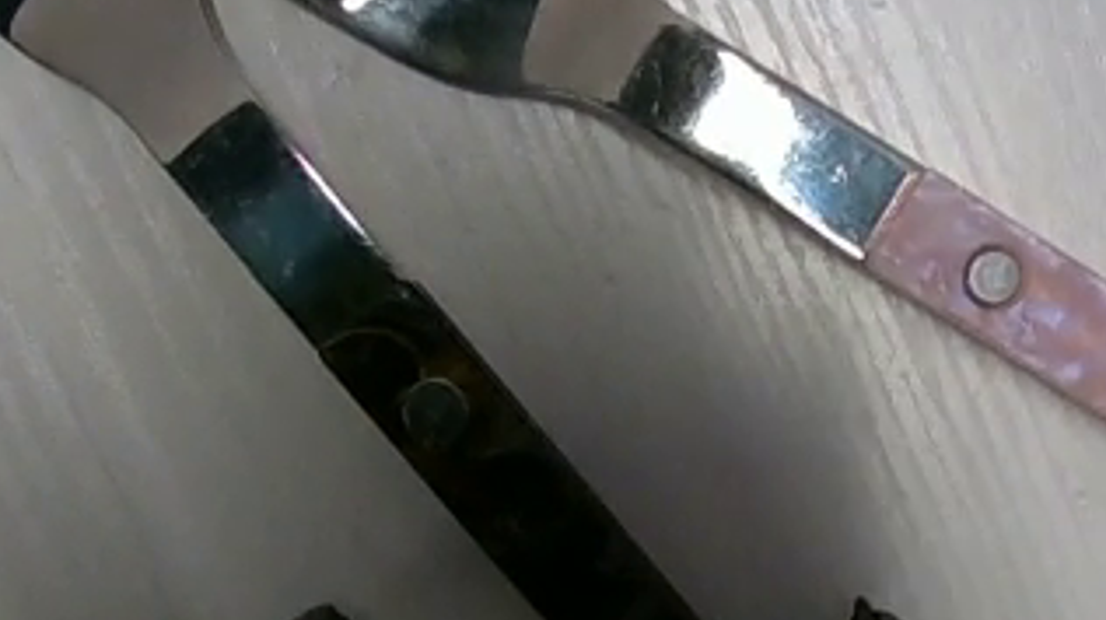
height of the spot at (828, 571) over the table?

approximately 0.0 centimetres

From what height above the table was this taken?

approximately 14.5 centimetres

